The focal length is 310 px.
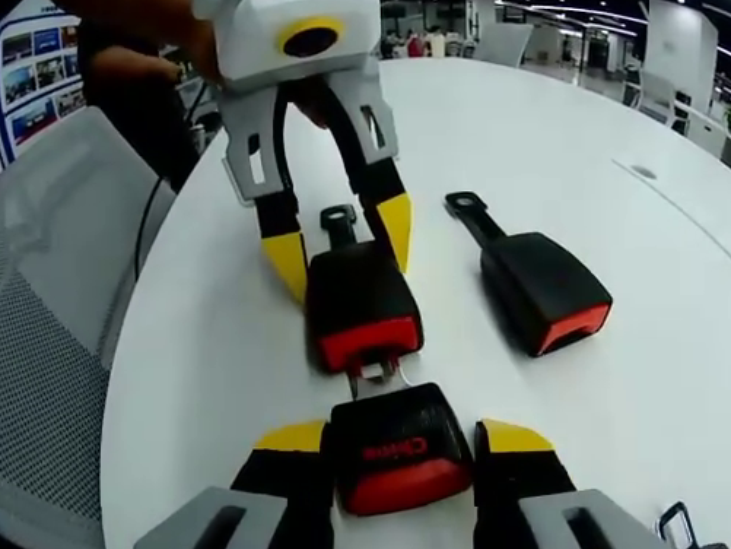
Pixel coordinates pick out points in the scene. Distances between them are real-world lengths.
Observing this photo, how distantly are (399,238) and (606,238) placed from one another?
0.174 metres

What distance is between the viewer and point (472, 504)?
0.308ft

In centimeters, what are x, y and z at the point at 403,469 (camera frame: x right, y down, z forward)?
(1.2, 6.7, 9.0)

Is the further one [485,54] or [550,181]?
[485,54]

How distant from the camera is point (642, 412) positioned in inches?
3.87

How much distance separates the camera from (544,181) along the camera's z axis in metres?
0.264

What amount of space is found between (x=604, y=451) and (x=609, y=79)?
637.8cm

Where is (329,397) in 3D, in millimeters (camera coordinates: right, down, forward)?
(-18, 60, 141)

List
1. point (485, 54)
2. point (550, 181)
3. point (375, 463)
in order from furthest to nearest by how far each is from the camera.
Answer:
point (485, 54) > point (550, 181) > point (375, 463)

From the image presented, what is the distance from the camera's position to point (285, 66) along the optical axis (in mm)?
108

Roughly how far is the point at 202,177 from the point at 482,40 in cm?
175.9

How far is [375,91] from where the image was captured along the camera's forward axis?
0.526 ft

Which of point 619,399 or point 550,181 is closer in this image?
point 619,399

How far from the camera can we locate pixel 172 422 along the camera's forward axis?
13.6 cm

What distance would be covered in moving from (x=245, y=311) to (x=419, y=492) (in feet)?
0.492

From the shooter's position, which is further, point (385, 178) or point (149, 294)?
point (149, 294)

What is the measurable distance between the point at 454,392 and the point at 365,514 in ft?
0.231

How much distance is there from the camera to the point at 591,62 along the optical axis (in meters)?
3.559

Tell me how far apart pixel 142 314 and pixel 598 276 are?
1.143 ft

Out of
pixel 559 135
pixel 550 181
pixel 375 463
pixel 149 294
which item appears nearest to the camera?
pixel 375 463

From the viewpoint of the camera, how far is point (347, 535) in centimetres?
9.2

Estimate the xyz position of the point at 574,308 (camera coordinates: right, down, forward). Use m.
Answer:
(0.100, 0.016, 0.123)

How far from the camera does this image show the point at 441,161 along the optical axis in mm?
311
